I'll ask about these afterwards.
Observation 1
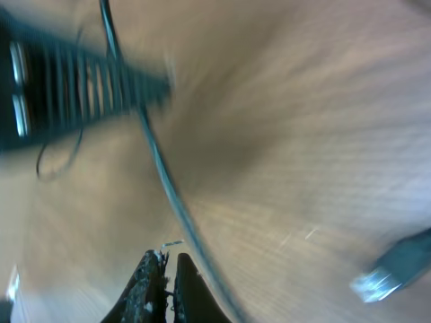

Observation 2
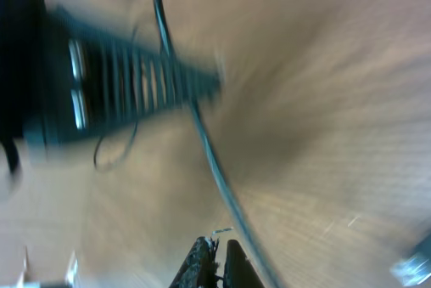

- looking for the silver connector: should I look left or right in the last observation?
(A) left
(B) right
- (B) right
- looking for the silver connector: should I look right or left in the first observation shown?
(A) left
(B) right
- (B) right
